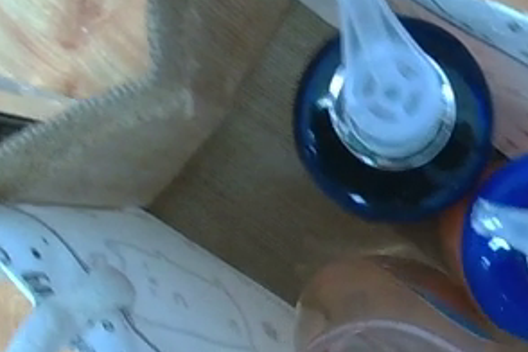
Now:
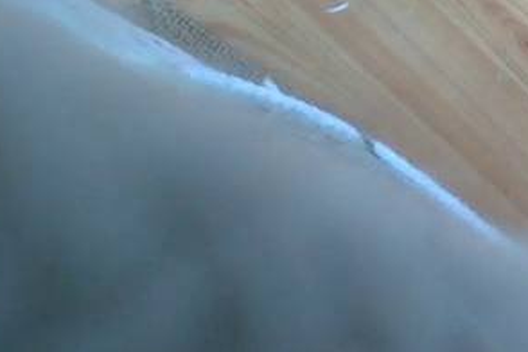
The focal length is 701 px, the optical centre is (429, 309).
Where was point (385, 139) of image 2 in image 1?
hidden
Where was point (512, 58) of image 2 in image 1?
out of view
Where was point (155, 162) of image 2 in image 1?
hidden
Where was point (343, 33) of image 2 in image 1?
out of view
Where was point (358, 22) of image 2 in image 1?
out of view
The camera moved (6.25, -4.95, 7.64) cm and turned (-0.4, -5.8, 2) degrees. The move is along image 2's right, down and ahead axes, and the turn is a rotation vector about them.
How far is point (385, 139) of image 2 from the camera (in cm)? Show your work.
Match in image 1: hidden, so can't triangulate
Estimated depth ≈ 23.6 cm
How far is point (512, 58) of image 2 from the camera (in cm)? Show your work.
Match in image 1: out of view, so can't triangulate
Estimated depth ≈ 23.0 cm
